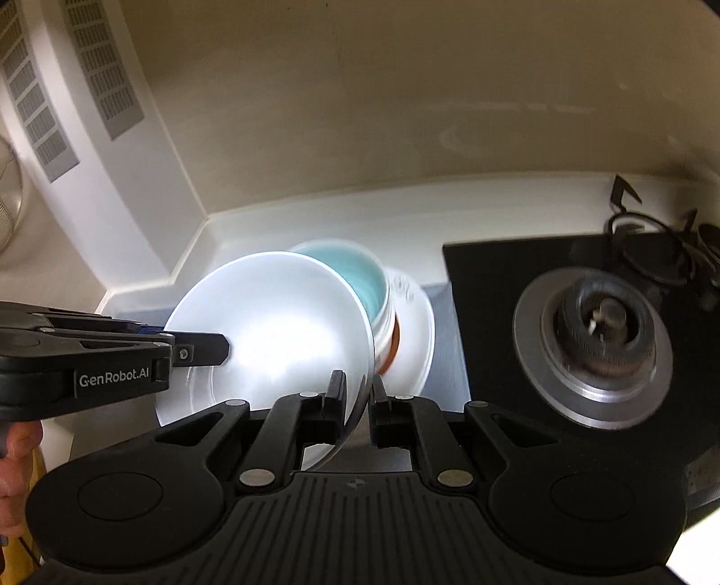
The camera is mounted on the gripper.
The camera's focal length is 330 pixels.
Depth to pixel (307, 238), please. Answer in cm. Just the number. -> 49.9
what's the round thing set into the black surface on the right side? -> It's a gas stove burner with a silver ring around it.
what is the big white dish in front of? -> It's in front of a stack of bowls with a light teal inside on the top one.
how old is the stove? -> Can't tell from the photo.
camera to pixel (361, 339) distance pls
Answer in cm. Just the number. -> 13.6
